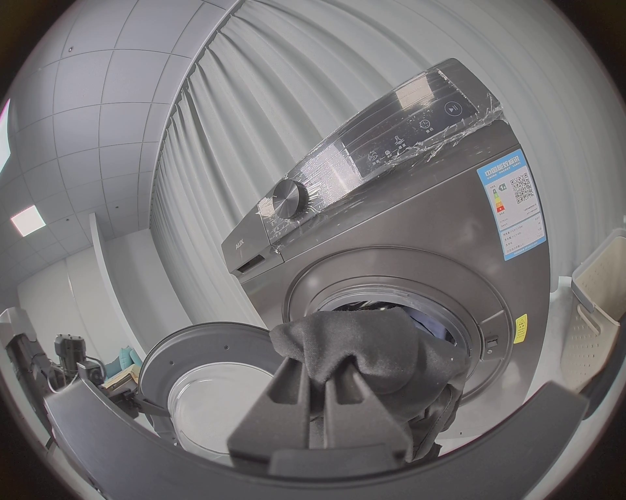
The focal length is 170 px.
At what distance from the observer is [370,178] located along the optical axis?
7.03 inches

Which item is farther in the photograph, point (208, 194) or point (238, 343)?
point (208, 194)

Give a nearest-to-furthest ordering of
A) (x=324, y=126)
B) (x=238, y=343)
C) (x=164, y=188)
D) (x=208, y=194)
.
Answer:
1. (x=238, y=343)
2. (x=324, y=126)
3. (x=208, y=194)
4. (x=164, y=188)

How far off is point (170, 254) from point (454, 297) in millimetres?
3403

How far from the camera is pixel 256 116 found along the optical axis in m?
0.845

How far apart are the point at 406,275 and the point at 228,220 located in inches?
47.78

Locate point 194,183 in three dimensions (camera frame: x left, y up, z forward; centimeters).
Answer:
(112.1, 62.5, 133.0)

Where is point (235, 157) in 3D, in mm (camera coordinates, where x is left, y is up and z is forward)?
(511, 607, 974)

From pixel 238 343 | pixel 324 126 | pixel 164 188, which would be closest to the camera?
pixel 238 343

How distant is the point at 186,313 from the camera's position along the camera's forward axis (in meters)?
2.885

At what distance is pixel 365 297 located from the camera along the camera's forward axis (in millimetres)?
249

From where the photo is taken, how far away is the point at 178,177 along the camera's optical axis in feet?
4.929

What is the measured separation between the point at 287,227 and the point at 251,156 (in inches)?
36.02

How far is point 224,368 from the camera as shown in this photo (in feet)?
0.949

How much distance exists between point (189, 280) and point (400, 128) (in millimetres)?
2762

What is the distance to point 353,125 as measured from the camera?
0.178 m

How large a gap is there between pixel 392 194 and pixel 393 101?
0.367 ft

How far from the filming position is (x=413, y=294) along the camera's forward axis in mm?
210

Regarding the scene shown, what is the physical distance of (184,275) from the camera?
214.4 cm

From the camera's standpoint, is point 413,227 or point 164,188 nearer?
point 413,227

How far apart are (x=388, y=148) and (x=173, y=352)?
49.8 centimetres

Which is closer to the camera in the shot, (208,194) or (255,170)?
(255,170)

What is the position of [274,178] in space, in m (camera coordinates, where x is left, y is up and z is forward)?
(0.215, 0.389, 0.872)
